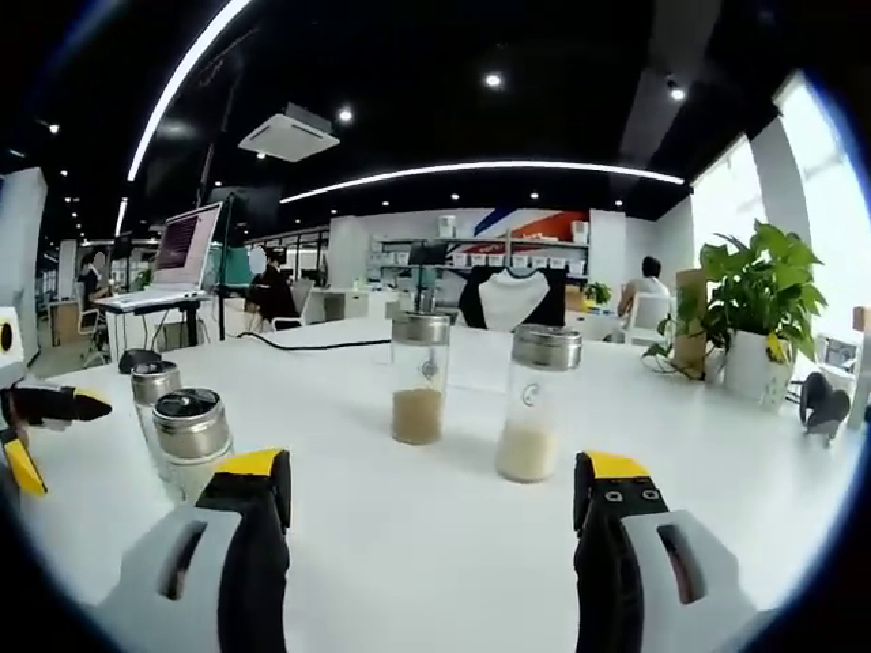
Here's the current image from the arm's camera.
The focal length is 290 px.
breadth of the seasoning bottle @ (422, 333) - 4.5 cm
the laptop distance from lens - 55.2 cm
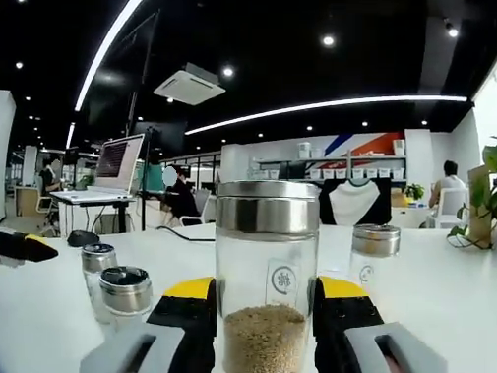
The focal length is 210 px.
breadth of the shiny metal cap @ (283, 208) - 2.1 cm
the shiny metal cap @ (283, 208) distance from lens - 8.3 cm
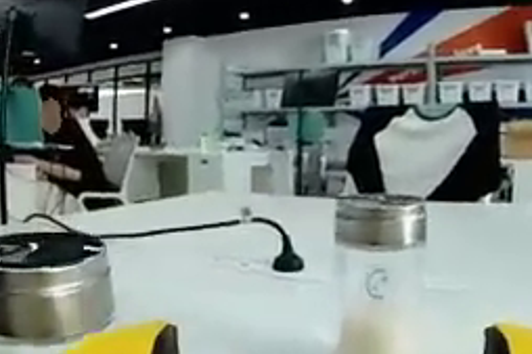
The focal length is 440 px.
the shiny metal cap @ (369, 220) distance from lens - 23.7 cm
